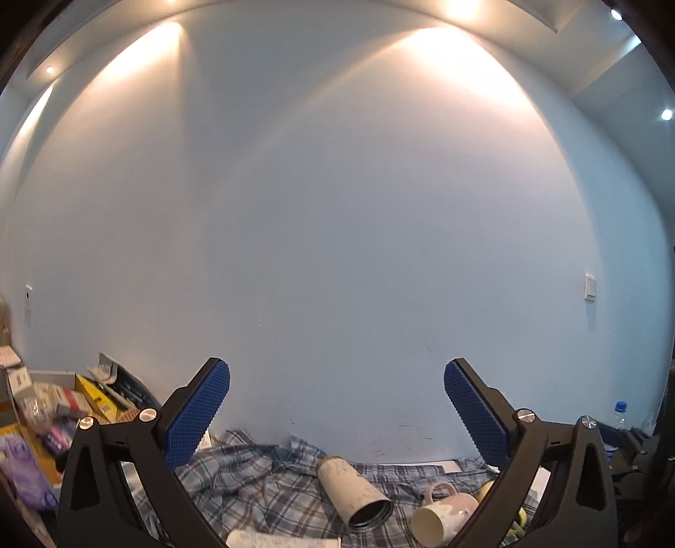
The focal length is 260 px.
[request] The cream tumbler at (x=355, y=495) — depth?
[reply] 0.304 m
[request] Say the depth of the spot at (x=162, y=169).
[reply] 0.524 m
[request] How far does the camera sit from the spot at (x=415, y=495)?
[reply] 0.372 m
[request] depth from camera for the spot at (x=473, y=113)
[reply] 0.617 m
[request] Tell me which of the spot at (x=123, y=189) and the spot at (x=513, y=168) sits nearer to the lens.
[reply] the spot at (x=123, y=189)
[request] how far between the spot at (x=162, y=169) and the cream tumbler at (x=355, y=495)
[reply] 0.833 m
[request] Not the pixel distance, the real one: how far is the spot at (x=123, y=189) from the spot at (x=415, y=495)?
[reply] 1.039 m
